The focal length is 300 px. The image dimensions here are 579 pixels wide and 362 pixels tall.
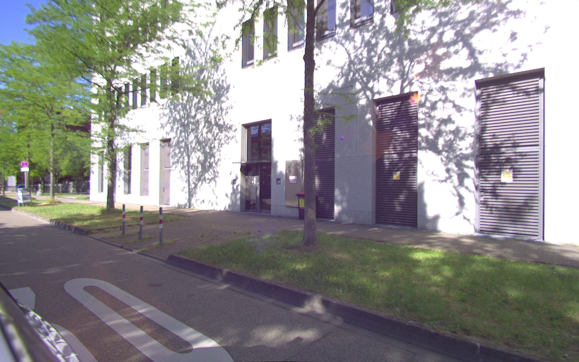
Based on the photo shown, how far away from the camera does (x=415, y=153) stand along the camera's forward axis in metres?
9.62

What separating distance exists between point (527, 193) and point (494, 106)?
7.86ft

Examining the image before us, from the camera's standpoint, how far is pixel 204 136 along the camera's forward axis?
1689 cm

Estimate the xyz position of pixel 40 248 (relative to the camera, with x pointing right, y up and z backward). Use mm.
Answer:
(-6568, -1781, -8079)

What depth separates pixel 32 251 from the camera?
763cm

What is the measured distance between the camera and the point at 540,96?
7631 mm

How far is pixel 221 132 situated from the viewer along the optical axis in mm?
15873

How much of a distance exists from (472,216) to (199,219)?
10243mm

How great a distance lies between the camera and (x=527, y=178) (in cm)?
777

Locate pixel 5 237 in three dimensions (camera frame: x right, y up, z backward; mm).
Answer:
(-9003, -1818, -9705)

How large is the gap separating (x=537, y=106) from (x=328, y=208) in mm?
6864

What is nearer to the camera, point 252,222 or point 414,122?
point 414,122

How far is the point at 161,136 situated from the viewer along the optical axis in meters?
20.2

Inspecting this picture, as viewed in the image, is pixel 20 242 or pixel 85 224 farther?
pixel 85 224

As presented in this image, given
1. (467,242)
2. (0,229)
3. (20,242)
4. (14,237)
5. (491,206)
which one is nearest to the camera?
(467,242)

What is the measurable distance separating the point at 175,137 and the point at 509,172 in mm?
17053

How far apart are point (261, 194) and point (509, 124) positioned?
9658mm

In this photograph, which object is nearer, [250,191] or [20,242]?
[20,242]

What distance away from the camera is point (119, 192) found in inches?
967

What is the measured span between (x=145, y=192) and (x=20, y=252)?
602 inches

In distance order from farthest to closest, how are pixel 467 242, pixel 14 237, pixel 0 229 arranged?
pixel 0 229, pixel 14 237, pixel 467 242

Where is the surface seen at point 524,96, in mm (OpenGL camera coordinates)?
(6231, 2118, -7840)

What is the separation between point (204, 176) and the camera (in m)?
16.8
